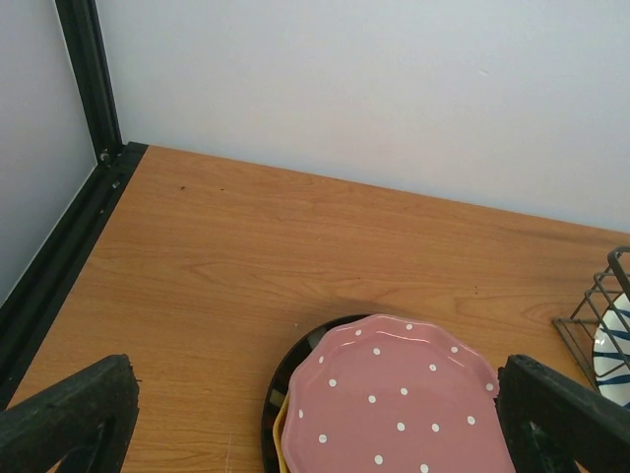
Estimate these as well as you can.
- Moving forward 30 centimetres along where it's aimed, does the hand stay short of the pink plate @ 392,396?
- No
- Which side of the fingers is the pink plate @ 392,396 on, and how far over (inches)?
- Looks like 2.5 inches right.
